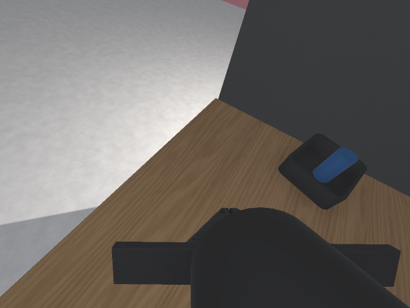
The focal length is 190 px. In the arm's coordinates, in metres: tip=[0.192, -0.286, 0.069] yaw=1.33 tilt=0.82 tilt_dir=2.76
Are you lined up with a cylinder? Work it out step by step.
Cylinder: at (335, 165)
Spot straight below the gripper: (192, 256)
Error right in the image ≈ 0.269 m
Error up in the image ≈ 0.161 m
Image right, in the arm's axes = (cos(yaw), sin(yaw)) = (cos(1.33), sin(1.33)) = (0.238, 0.971)
Image up, in the arm's axes = (-sin(yaw), cos(yaw)) = (-0.971, 0.238)
Move = error right × image right + error up × image up = 0.269 × (0.238, 0.971) + 0.161 × (-0.971, 0.238) = (-0.092, 0.300) m
Target = tip + move = (0.192, -0.286) + (-0.092, 0.300) = (0.100, 0.014) m
Distance to move = √((-0.092)² + 0.300²) = 0.314 m
Lined up (within 0.02 m)? 0.314 ≥ 0.02, so no
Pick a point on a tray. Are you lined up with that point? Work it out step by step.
Tray: at (311, 163)
Spot straight below the gripper: (192, 256)
Error right in the image ≈ 0.275 m
Error up in the image ≈ 0.205 m
Image right, in the arm's axes = (cos(yaw), sin(yaw)) = (cos(1.33), sin(1.33)) = (0.238, 0.971)
Image up, in the arm's axes = (-sin(yaw), cos(yaw)) = (-0.971, 0.238)
Move = error right × image right + error up × image up = 0.275 × (0.238, 0.971) + 0.205 × (-0.971, 0.238) = (-0.134, 0.316) m
Target = tip + move = (0.192, -0.286) + (-0.134, 0.316) = (0.058, 0.030) m
Distance to move = √((-0.134)² + 0.316²) = 0.343 m
Lined up (within 0.02 m)? 0.343 ≥ 0.02, so no
